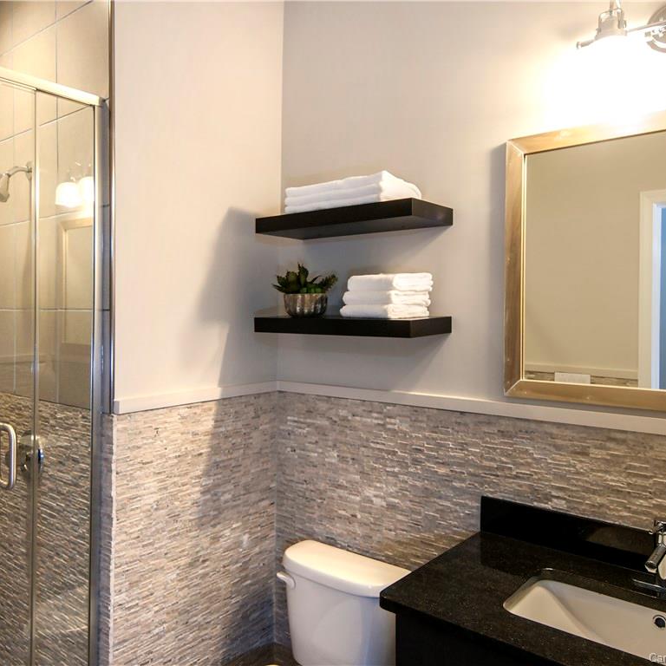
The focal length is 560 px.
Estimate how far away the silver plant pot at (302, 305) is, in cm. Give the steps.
Opposite edges: (283, 305), (327, 304)
Real size ~ 15.2 cm
Size in the image = sqrt((327 - 283)**2 + (305 - 304)**2) = 44 px
Depth = focal length * real size / size in the image = 560 * 15.2 / 44 = 193.5 cm
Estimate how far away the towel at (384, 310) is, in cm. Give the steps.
Opposite edges: (339, 312), (429, 312)
Real size ~ 27.9 cm
Size in the image = 429 - 339 = 90 px
Depth = focal length * real size / size in the image = 560 * 27.9 / 90 = 173.6 cm
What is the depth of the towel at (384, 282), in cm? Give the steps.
Opposite edges: (347, 282), (433, 282)
Real size ~ 26.6 cm
Size in the image = 433 - 347 = 86 px
Depth = focal length * real size / size in the image = 560 * 26.6 / 86 = 173.2 cm
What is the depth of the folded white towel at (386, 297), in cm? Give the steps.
Opposite edges: (342, 297), (430, 299)
Real size ~ 27.1 cm
Size in the image = sqrt((430 - 342)**2 + (299 - 297)**2) = 88 px
Depth = focal length * real size / size in the image = 560 * 27.1 / 88 = 172.5 cm
